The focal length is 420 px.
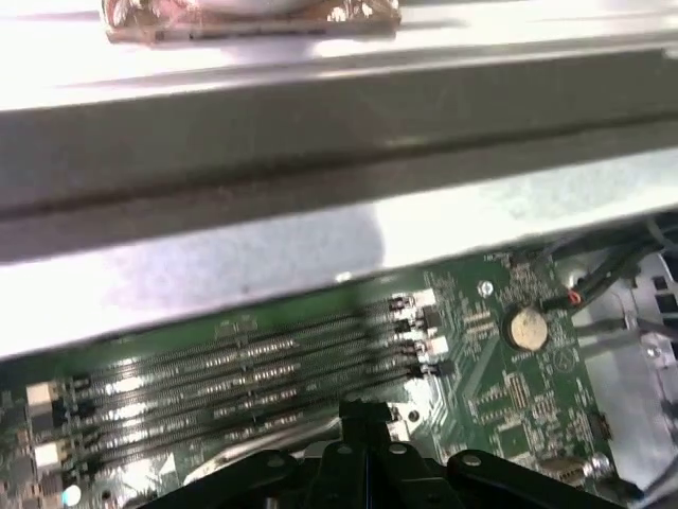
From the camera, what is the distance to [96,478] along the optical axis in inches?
6.27

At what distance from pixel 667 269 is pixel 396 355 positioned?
0.163m

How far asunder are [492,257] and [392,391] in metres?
0.085

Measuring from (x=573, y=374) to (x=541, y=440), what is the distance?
3.7 cm

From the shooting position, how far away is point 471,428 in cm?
19.5

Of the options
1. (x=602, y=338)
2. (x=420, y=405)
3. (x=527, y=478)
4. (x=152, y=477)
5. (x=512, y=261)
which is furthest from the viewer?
(x=602, y=338)

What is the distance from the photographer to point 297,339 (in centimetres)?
18.3

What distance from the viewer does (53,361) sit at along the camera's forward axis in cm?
16.3

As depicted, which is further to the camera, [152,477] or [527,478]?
[152,477]

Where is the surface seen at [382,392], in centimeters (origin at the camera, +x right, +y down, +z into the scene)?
(2.0, 6.0, 18.7)

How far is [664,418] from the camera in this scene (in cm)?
23.4

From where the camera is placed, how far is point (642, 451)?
8.95 inches

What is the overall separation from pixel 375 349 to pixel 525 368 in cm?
7.9

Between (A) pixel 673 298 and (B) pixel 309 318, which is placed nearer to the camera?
(B) pixel 309 318

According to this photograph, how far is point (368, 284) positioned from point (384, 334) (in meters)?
0.024

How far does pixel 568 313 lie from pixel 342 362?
123mm

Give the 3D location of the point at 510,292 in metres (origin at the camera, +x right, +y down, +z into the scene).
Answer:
(0.087, 0.016, 0.211)

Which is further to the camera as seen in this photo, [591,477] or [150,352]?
[591,477]

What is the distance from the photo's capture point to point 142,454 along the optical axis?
0.537ft

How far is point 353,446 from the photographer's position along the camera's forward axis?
115mm

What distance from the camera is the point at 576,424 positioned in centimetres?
20.7

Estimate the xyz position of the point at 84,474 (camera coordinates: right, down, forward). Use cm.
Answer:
(-9.3, 7.9, 15.2)

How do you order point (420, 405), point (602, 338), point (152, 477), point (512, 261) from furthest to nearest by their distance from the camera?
point (602, 338)
point (512, 261)
point (420, 405)
point (152, 477)
